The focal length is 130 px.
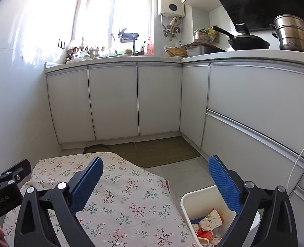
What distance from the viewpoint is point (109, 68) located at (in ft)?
3.051

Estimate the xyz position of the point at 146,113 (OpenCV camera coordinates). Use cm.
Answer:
(-5.3, -8.6, 114.2)

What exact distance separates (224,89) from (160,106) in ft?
1.992

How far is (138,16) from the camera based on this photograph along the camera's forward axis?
4.368 feet

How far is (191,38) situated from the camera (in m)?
1.265

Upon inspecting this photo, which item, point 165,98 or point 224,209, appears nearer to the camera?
point 224,209

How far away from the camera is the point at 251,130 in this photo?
489 millimetres

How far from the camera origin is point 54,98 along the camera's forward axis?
0.870 m

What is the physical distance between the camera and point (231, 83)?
584 millimetres

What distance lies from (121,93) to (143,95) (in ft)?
0.625

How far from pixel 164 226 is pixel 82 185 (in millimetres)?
313

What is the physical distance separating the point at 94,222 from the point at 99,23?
1.944 metres

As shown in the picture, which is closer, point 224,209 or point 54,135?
point 224,209

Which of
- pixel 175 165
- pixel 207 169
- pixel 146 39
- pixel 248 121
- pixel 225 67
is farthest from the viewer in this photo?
pixel 146 39

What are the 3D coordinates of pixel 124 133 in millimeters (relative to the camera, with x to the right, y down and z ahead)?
(-244, 86, 1153)

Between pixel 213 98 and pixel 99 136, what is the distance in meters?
0.960

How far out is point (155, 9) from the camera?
49.15 inches

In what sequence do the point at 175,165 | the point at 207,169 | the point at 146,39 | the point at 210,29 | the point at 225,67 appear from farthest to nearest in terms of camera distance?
the point at 146,39 → the point at 210,29 → the point at 175,165 → the point at 207,169 → the point at 225,67

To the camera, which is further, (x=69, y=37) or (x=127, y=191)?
(x=69, y=37)

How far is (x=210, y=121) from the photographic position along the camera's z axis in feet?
2.639

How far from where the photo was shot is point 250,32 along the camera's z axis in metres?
0.548

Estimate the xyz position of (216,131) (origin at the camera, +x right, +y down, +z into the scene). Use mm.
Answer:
(406, 51, 751)

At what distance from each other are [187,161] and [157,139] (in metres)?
0.413
